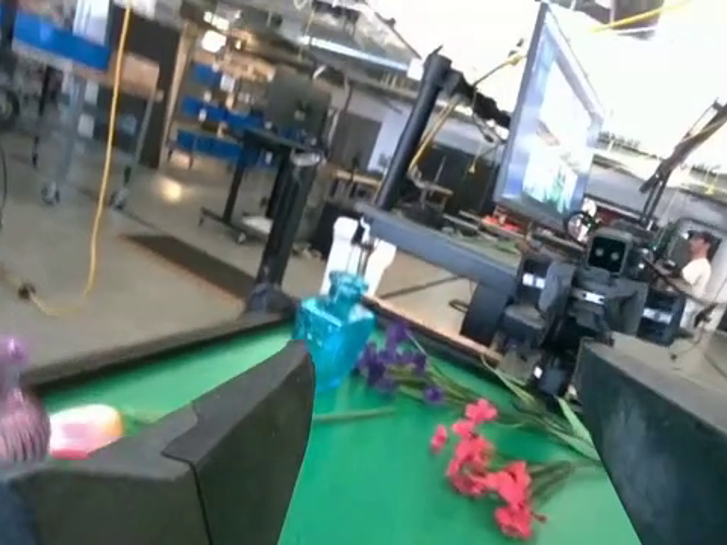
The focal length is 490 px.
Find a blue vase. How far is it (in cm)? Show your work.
Location: (335, 320)
Edge pixels: (305, 300), (359, 353)
Size in pixels = sqrt((359 - 305)**2 + (353 - 300)**2) = 76 px
Physical size ~ 8.5 cm
Distance from the camera = focal length * physical size / size in pixels = 490 * 8.5 / 76 = 54.8 cm
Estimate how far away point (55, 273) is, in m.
2.524
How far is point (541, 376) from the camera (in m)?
0.739
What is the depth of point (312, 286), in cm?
363.2
